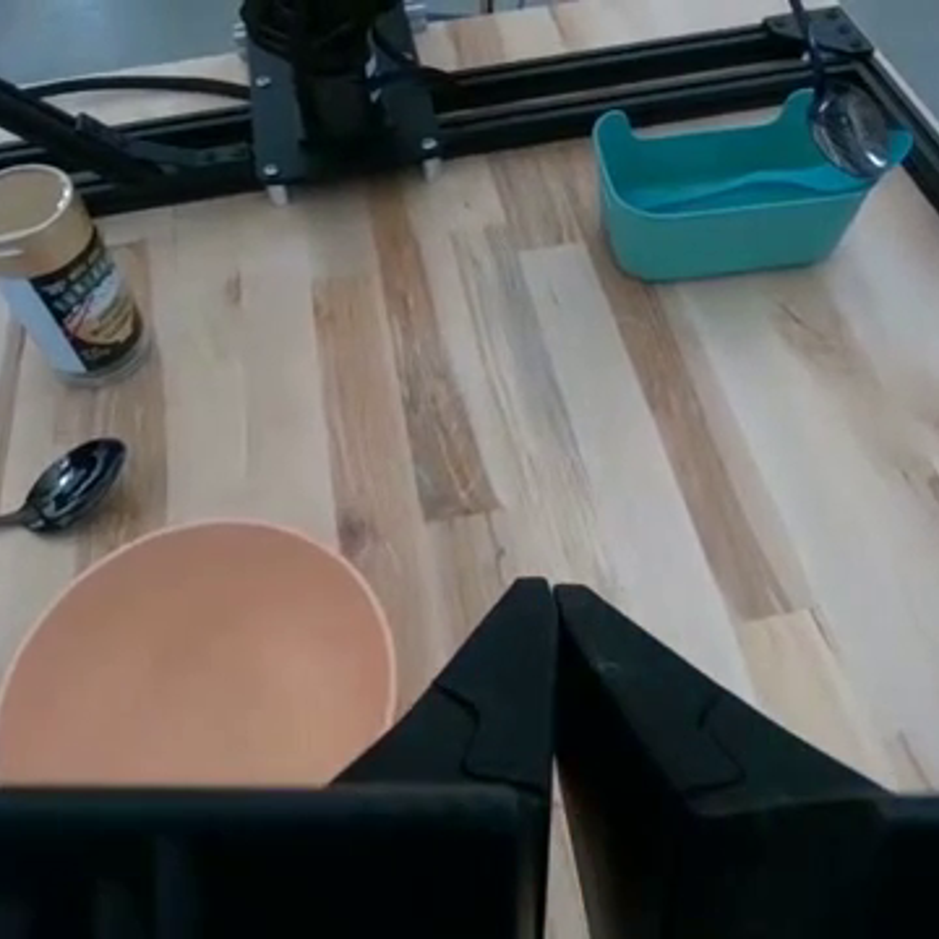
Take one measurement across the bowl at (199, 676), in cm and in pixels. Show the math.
Physical span ≈ 14.4 cm
Opposite edges: (16, 654), (392, 654)
Span in the image = 392 − 16 = 376 px
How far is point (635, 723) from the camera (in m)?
0.067
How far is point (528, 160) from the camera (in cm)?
58.9
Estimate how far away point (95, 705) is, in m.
0.345
